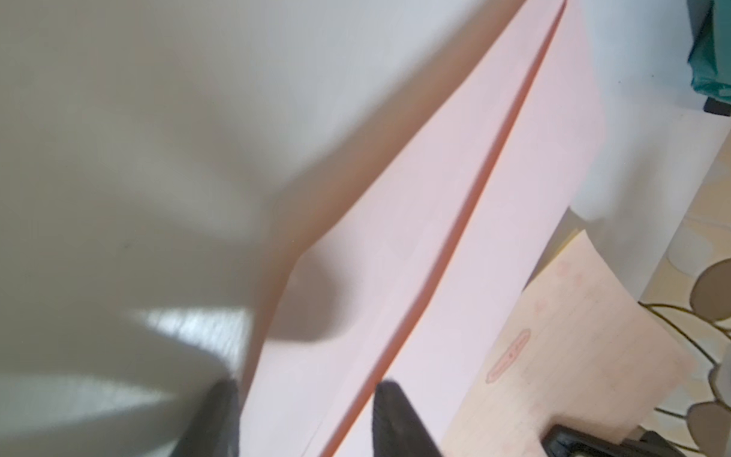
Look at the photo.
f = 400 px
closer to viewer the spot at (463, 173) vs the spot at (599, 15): The spot at (463, 173)
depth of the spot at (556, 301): 10.5 inches
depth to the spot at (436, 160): 4.4 inches
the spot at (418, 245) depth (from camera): 5.1 inches
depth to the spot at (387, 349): 5.8 inches
